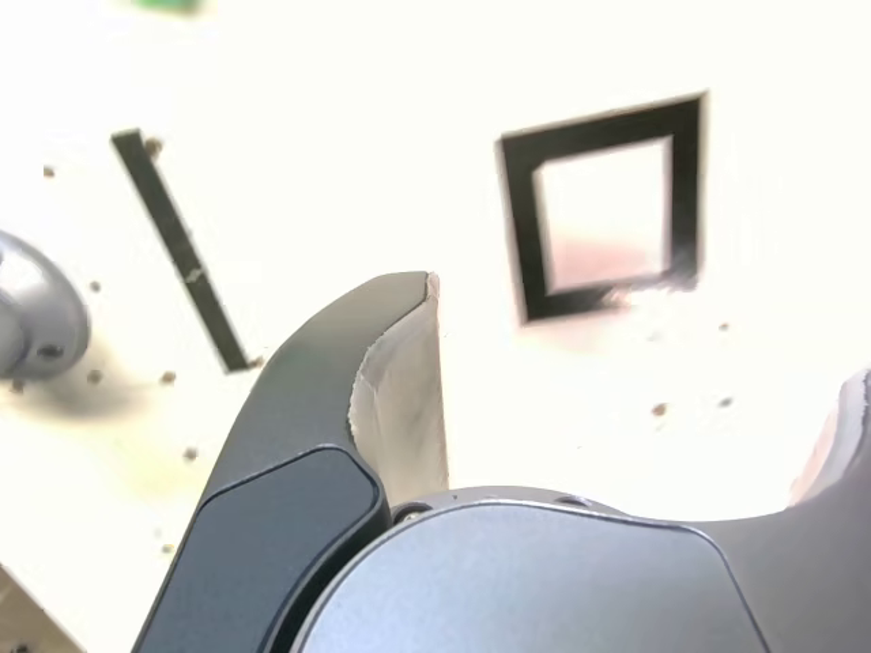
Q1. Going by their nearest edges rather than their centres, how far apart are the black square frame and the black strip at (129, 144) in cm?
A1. 17.3

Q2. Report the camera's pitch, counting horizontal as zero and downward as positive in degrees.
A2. 60

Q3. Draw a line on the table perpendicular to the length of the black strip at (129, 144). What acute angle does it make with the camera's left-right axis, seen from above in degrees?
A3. 18

